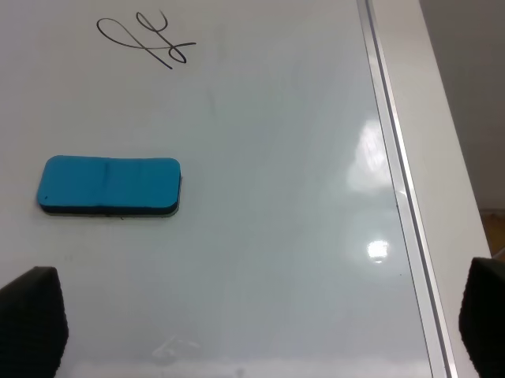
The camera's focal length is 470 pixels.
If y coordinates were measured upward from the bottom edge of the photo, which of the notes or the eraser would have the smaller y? the eraser
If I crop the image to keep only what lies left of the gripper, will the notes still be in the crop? yes
